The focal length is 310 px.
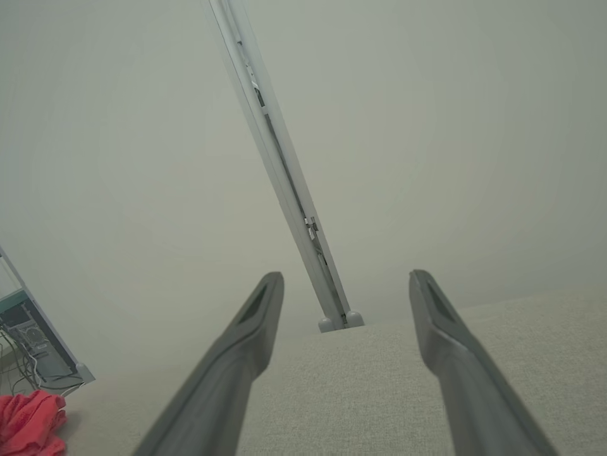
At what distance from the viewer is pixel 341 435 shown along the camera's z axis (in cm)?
28.4

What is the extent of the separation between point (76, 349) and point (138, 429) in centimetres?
88.6

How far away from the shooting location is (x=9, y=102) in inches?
32.71

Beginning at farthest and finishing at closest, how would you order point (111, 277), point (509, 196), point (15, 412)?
point (111, 277)
point (509, 196)
point (15, 412)

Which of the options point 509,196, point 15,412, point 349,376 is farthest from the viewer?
point 509,196

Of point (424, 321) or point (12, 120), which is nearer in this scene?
point (424, 321)

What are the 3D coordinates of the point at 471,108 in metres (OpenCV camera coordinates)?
(0.308, -0.220, 0.539)

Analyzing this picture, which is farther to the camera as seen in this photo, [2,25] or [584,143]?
[2,25]

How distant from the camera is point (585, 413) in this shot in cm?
21.6

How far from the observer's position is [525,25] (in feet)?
1.548

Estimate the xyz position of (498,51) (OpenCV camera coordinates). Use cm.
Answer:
(33.7, -30.7, 49.7)

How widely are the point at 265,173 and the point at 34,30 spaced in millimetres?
624

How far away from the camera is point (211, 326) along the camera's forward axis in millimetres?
896

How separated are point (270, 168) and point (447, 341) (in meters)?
0.650

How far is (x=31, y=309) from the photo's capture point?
4.307ft

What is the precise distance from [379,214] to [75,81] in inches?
29.71

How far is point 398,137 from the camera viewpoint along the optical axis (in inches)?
23.59

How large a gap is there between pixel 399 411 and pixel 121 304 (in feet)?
3.014

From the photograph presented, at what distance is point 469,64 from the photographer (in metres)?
0.519

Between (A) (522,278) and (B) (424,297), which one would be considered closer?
(B) (424,297)

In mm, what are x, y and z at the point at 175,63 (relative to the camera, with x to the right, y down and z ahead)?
(-265, -342, 674)

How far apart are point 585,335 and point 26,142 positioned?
1.202 meters

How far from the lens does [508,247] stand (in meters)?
0.594
